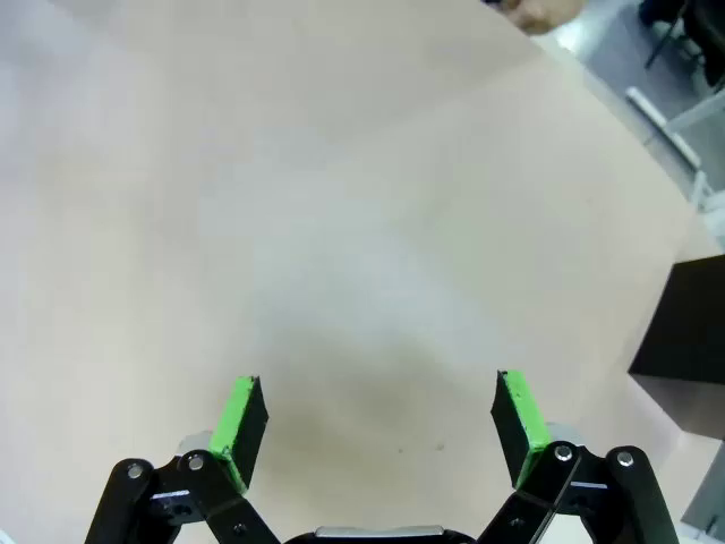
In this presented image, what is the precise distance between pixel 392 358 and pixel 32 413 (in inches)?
10.13

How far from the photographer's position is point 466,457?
0.252m

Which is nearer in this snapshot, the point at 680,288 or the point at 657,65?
the point at 680,288

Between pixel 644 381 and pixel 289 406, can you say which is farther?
pixel 644 381

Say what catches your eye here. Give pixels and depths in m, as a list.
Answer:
- black box (681, 339): 0.241 m

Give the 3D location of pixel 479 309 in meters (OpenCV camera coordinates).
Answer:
(0.077, 0.019, 0.263)

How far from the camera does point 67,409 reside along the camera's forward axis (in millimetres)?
218

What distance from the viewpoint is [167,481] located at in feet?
0.280

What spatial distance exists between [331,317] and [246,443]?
14.4 cm

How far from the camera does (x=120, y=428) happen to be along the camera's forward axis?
0.223 m

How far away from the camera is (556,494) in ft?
0.249

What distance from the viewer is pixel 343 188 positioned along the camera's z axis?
258mm

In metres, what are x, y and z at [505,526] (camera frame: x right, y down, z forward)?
(0.029, 0.049, 0.069)

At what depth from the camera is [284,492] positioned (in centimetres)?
23.5

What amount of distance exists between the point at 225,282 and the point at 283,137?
0.329 feet

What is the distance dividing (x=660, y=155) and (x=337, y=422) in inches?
70.60

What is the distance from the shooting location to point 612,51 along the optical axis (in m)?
1.408

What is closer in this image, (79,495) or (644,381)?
(79,495)
